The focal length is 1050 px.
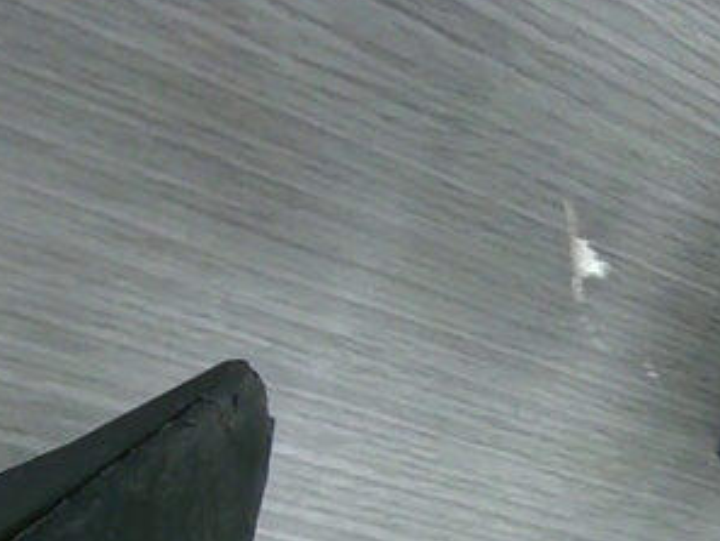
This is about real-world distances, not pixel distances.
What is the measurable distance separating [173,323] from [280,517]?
5.0 centimetres

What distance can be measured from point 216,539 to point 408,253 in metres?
0.099

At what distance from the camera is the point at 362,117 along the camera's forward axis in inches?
8.33

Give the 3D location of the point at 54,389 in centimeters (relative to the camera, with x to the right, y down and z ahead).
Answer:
(-5.6, 2.3, 22.0)

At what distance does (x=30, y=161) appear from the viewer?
0.675 feet

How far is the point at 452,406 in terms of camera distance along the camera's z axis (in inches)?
9.25

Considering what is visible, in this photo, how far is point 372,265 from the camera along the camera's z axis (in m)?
0.222

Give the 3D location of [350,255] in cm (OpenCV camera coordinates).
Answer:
(-0.1, -0.3, 22.0)

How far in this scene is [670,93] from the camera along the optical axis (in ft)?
0.717

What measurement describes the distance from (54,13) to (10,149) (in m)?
0.025

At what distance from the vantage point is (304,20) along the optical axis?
8.03 inches

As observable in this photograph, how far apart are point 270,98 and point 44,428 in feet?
0.256

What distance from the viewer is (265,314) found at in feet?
0.727

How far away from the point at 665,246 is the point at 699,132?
0.027 m

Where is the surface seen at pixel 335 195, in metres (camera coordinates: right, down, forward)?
(-0.004, -0.015, 0.216)

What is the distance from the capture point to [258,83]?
0.207 m

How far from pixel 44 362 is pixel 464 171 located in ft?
0.290

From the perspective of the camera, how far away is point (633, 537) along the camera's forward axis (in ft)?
0.834
